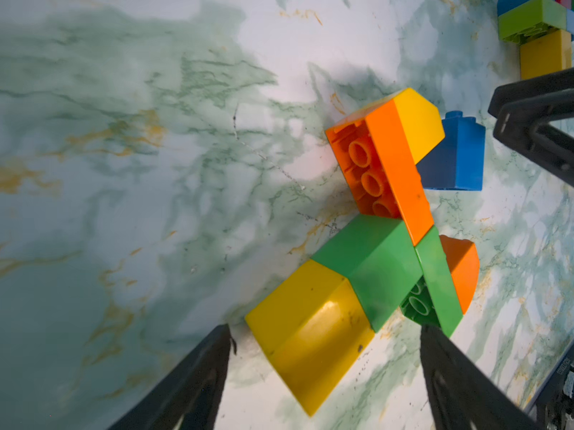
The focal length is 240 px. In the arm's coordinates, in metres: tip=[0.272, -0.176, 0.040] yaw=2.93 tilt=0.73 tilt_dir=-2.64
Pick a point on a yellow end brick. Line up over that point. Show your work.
Yellow end brick: pixel (307, 335)
Where the gripper would land: (320, 338)
Gap right in the image: about -0.006 m
Gap up in the image: about 0.002 m
Image right, in the arm's axes = (cos(yaw), sin(yaw)) = (cos(2.93), sin(2.93)) = (-0.978, 0.210)
Image up, in the arm's axes = (-sin(yaw), cos(yaw)) = (-0.210, -0.978)
Move = gap right * image right + gap up * image up = -0.006 * (-0.978, 0.210) + 0.002 * (-0.210, -0.978) = (0.005, -0.003) m
Goal = tip + move = (0.272, -0.176) + (0.005, -0.003) = (0.277, -0.179) m
Distance to move = sqrt(0.005^2 + (-0.003)^2) = 0.006 m
Lined up already (within 0.02 m)? 0.006 < 0.02, so yes
